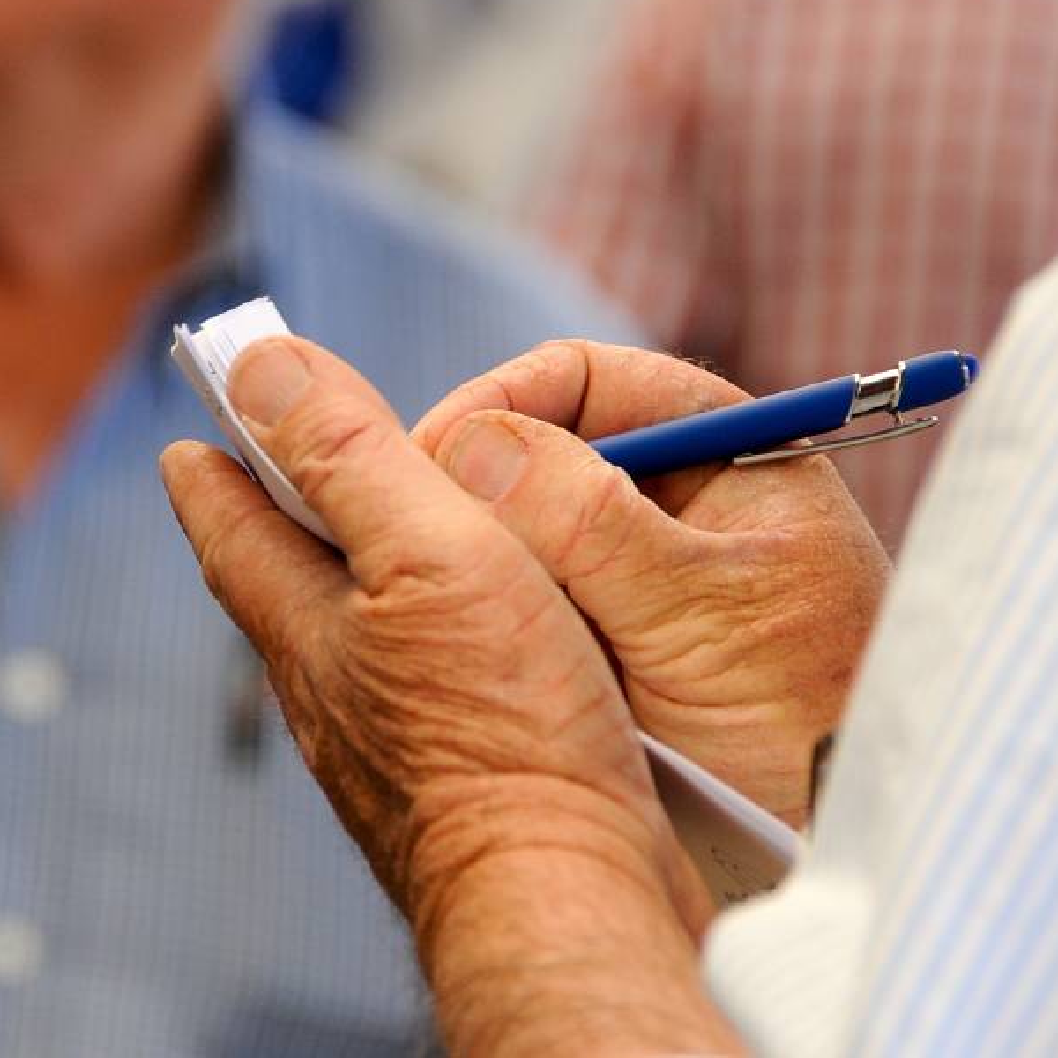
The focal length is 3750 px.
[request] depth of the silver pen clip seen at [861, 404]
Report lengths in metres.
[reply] 0.813
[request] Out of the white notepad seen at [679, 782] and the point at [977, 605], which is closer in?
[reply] point at [977, 605]
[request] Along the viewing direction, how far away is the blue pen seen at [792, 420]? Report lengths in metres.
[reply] 0.823
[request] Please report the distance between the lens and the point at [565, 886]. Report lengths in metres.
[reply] 0.749
